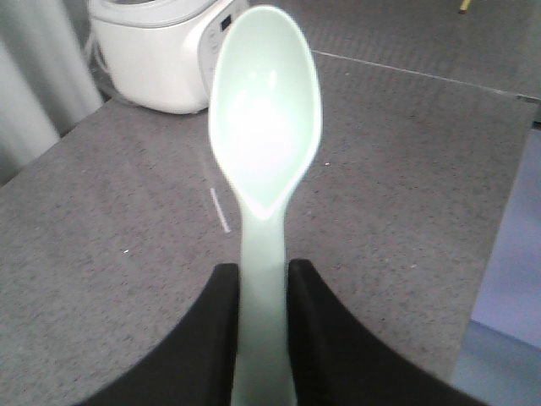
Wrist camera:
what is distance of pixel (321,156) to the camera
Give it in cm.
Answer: 58.5
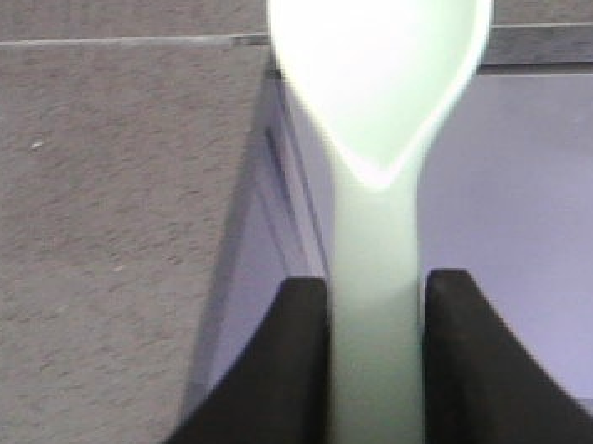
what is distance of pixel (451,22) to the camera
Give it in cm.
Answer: 14.4
